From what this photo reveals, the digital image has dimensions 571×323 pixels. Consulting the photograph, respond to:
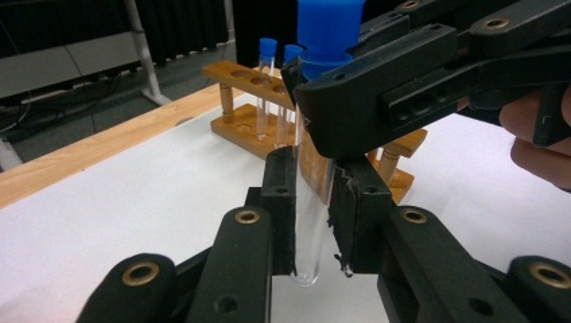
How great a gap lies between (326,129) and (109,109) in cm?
189.2

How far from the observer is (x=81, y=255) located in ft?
0.776

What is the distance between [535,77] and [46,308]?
29.1 cm

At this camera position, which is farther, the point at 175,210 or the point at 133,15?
the point at 133,15

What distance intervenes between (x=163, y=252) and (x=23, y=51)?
1789 mm

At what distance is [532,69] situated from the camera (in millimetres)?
67

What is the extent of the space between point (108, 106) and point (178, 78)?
1.634 ft

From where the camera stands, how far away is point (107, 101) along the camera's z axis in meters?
1.722

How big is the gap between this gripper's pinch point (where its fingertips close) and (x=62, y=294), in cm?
21.7

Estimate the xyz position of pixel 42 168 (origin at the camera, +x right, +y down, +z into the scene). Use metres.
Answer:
(-0.293, 0.008, 0.349)

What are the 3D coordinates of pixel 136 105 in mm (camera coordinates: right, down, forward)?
(-869, -329, 1698)

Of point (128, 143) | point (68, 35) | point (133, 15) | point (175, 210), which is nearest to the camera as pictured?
point (175, 210)

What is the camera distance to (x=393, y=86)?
2.77 inches

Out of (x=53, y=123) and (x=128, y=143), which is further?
(x=53, y=123)

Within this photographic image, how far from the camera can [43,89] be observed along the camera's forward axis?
166.2cm

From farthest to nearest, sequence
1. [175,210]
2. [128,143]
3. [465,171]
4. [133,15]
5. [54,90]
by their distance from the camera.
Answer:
[54,90]
[133,15]
[128,143]
[465,171]
[175,210]

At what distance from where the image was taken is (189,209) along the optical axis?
10.90 inches

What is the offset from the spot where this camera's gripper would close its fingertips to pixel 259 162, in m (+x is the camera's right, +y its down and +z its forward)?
(-0.040, -0.007, 0.220)

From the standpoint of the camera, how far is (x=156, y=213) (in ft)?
0.893

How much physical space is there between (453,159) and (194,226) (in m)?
0.297

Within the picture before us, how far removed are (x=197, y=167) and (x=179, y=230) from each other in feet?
0.284

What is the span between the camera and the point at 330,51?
61 mm

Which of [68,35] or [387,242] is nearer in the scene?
[387,242]

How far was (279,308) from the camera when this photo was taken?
0.676 feet

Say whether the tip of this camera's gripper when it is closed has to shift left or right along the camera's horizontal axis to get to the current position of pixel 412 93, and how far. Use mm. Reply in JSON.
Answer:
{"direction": "right", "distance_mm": 20}

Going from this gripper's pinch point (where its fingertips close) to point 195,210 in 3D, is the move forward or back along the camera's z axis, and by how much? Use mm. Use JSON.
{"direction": "forward", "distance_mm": 163}

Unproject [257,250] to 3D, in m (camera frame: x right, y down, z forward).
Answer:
(-0.006, 0.018, 0.060)
